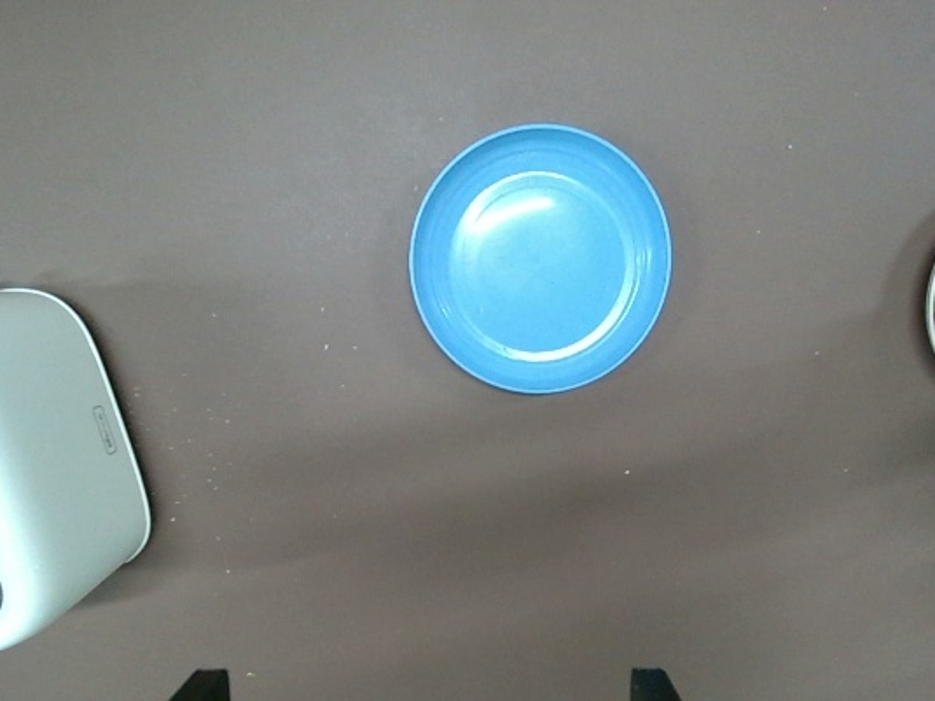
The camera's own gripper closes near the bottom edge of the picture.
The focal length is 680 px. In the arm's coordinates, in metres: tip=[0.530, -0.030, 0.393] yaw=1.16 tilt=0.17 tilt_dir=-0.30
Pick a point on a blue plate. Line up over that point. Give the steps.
Blue plate: pixel (542, 245)
Going straight down, the gripper lands at: (453, 380)
Error right in the image ≈ 0.071 m
Error up in the image ≈ 0.104 m
Image right, in the arm's axes = (cos(yaw), sin(yaw)) = (cos(1.16), sin(1.16)) = (0.399, 0.917)
Image up, in the arm's axes = (-sin(yaw), cos(yaw)) = (-0.917, 0.399)
Move = error right × image right + error up × image up = 0.071 × (0.399, 0.917) + 0.104 × (-0.917, 0.399) = (-0.067, 0.107) m
Goal = tip + move = (0.530, -0.030) + (-0.067, 0.107) = (0.463, 0.077) m
Distance to move = √((-0.067)² + 0.107²) = 0.126 m
Lined up before moving (within 0.02 m)? 0.126 ≥ 0.02, so no
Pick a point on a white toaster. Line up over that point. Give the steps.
White toaster: pixel (28, 506)
Going straight down, the gripper lands at: (453, 380)
Error right in the image ≈ -0.259 m
Error up in the image ≈ -0.042 m
Image right, in the arm's axes = (cos(yaw), sin(yaw)) = (cos(1.16), sin(1.16)) = (0.399, 0.917)
Image up, in the arm's axes = (-sin(yaw), cos(yaw)) = (-0.917, 0.399)
Move = error right × image right + error up × image up = -0.259 × (0.399, 0.917) + (-0.042) × (-0.917, 0.399) = (-0.065, -0.254) m
Goal = tip + move = (0.530, -0.030) + (-0.065, -0.254) = (0.465, -0.284) m
Distance to move = √((-0.065)² + (-0.254)²) = 0.262 m
Lined up before moving (within 0.02 m)? 0.262 ≥ 0.02, so no
